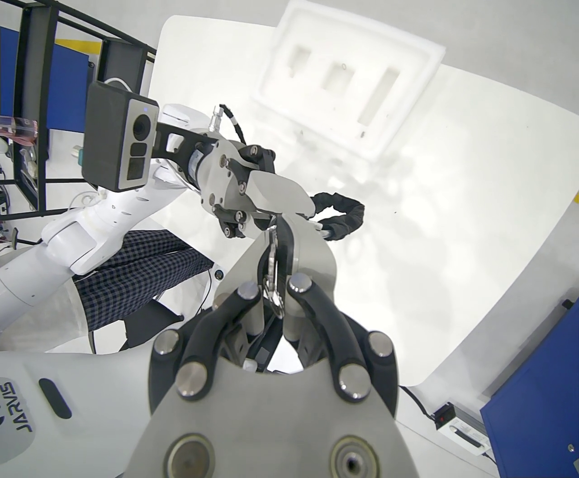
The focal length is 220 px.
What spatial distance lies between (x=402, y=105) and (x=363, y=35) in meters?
0.147

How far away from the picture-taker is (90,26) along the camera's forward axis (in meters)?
1.454

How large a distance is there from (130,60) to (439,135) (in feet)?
4.064

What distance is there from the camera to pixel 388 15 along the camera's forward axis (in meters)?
0.848

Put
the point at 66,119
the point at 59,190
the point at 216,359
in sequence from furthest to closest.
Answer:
1. the point at 59,190
2. the point at 66,119
3. the point at 216,359

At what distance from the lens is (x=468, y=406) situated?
100.5cm

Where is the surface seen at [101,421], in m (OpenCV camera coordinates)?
(-0.225, 0.241, 0.250)

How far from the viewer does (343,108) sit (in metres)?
0.402

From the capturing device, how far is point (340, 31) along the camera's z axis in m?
0.379

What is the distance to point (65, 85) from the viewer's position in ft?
4.537

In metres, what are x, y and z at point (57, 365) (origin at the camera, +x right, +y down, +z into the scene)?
(-0.324, 0.195, 0.289)

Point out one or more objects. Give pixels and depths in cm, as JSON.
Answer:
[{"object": "flat metal key", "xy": [271, 264], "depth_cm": 11.7}]

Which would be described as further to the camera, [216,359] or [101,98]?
[101,98]

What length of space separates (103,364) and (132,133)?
391 mm

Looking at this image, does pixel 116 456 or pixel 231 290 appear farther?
pixel 116 456

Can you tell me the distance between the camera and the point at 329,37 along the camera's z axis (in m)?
0.389

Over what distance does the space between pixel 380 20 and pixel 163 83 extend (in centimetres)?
95.7

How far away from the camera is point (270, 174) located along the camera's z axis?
0.175m
